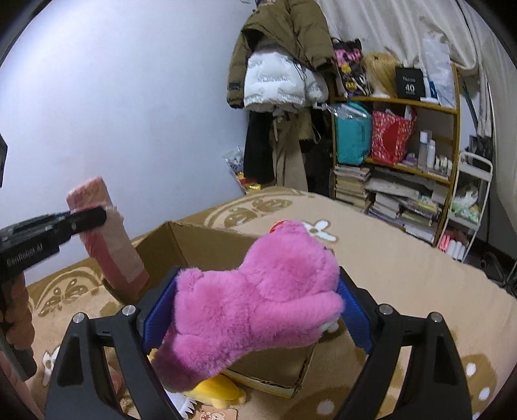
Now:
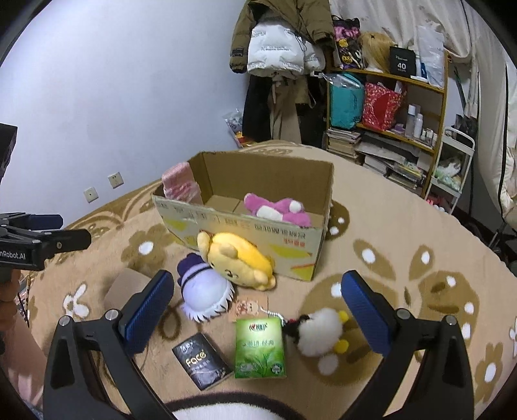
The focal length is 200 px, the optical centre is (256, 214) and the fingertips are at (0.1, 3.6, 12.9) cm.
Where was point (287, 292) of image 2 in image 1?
[261, 409]
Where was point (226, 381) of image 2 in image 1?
out of view
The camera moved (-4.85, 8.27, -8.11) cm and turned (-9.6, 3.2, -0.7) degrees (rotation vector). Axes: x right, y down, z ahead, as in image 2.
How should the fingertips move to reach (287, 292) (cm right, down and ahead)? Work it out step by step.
Same point in image 1: (261, 409)
Lens distortion: too large to triangulate
Depth by eye: about 25.8 cm
Right of the camera: about 4.2 cm
Down from the camera: about 10.8 cm
Offset = (right, down, depth) - fingertips = (4.2, 10.8, 25.8) - (0.1, 3.6, 12.9) = (4.1, 7.2, 12.9) cm
Would closing now pinch that exact spot? no
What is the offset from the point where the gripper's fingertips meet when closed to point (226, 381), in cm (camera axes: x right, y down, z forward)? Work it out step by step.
Same point in image 1: out of view, so can't triangulate
Depth by eye: about 17.1 cm
Right of the camera: about -3.6 cm
Down from the camera: about 19.5 cm
Offset = (right, down, depth) - fingertips = (-3.6, 19.5, 17.1) - (0.1, 3.6, 12.9) = (-3.7, 15.9, 4.2) cm
Would closing now pinch that exact spot? no
